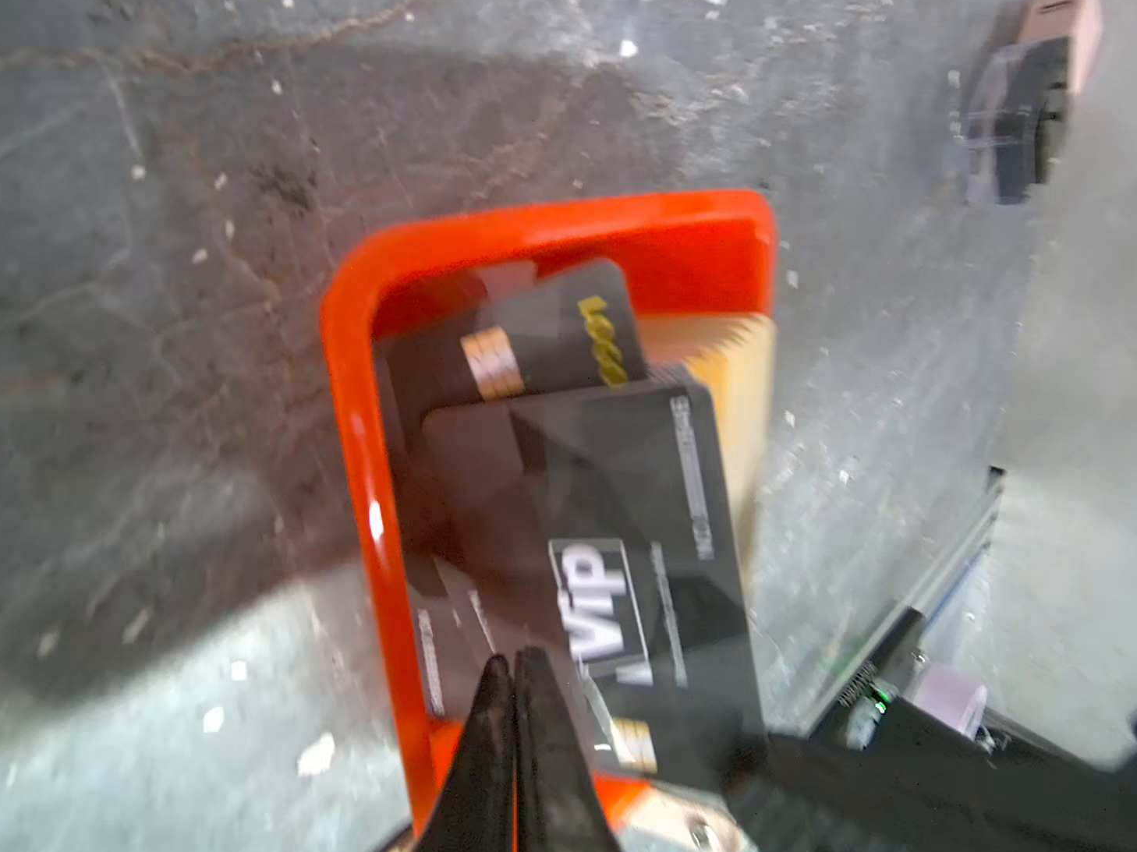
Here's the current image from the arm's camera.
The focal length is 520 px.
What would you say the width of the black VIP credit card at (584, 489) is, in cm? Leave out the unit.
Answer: 5.8
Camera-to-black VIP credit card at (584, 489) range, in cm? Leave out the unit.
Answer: 9.5
